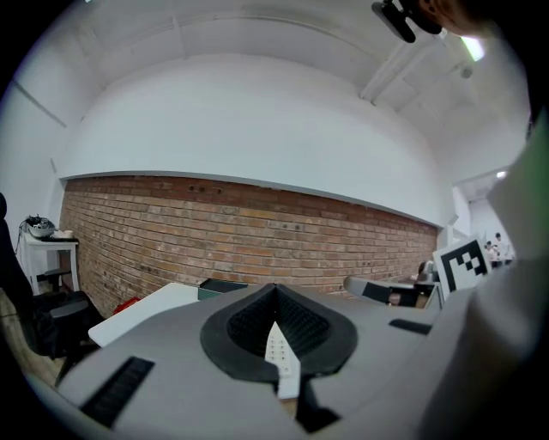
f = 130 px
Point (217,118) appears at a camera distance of 701 mm.
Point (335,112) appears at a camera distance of 889 mm.
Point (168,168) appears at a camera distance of 622 mm.
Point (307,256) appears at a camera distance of 844 mm.
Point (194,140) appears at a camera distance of 662 mm.
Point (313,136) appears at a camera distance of 802 mm.
